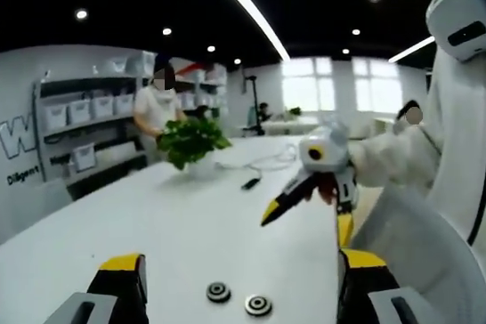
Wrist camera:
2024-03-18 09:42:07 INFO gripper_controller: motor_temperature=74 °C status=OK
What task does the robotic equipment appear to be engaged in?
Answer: The robotic grippers appear to be positioned to handle small round objects at a table.
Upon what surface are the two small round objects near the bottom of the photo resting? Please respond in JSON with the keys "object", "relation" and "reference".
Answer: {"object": "two small round objects", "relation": "on", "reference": "white table"}
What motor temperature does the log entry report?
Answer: The log entry reports a motor temperature of 74 °C.
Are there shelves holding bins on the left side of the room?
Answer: Yes, shelves holding light-coloured bins stand on the left side of the room.
Quick check: the thing at (190, 139) wider than 10 centimetres? Yes or no?
Answer: Yes.
